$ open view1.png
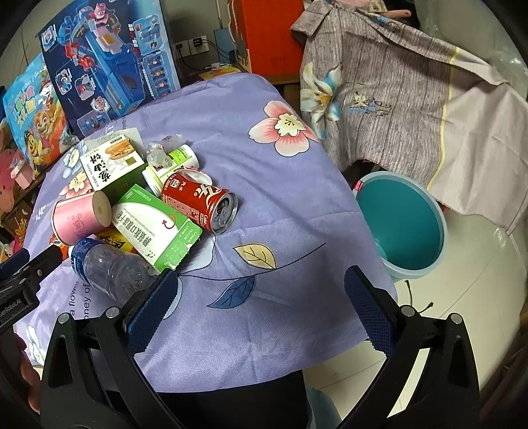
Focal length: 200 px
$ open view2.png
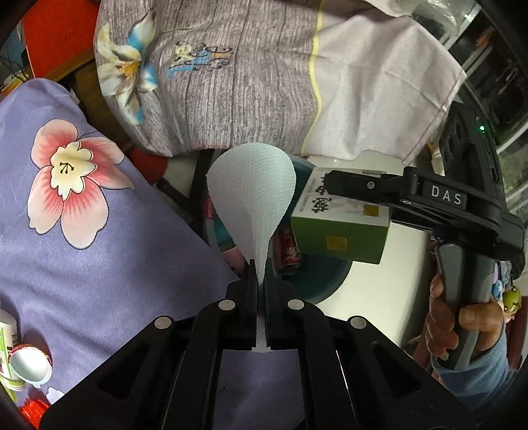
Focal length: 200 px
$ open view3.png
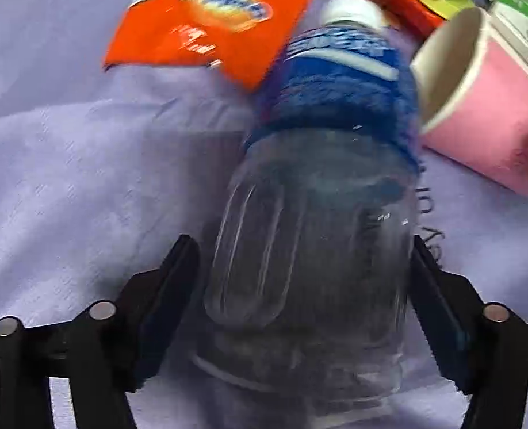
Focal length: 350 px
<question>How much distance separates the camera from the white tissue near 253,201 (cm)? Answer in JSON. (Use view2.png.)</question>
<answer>{"value_cm": 12.3}</answer>
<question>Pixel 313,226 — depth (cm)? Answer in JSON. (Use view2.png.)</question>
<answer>{"value_cm": 18.6}</answer>
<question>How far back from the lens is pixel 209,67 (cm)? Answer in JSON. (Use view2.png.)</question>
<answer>{"value_cm": 28.0}</answer>
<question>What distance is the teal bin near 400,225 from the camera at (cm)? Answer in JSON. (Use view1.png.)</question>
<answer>{"value_cm": 41.9}</answer>
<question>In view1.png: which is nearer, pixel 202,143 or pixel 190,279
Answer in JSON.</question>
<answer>{"value": "pixel 190,279"}</answer>
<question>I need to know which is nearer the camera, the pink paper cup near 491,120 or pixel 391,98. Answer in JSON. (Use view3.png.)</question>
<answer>{"value": "pixel 391,98"}</answer>
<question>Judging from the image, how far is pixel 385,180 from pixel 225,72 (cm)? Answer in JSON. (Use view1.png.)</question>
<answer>{"value_cm": 69.1}</answer>
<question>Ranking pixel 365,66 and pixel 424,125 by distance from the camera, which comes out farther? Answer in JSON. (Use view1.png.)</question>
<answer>{"value": "pixel 365,66"}</answer>
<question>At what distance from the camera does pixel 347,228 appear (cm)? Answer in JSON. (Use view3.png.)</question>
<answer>{"value_cm": 9.0}</answer>
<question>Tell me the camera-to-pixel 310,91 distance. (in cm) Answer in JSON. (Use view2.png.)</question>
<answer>{"value_cm": 33.5}</answer>
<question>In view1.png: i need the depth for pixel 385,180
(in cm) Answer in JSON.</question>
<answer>{"value_cm": 38.0}</answer>
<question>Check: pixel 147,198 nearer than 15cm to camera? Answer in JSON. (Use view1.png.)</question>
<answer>{"value": false}</answer>
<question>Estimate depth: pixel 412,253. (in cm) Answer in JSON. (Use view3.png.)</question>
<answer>{"value_cm": 10.0}</answer>
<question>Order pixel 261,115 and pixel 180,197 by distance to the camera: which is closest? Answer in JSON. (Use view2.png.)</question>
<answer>{"value": "pixel 261,115"}</answer>
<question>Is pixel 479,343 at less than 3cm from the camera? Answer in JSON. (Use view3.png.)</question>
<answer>{"value": false}</answer>
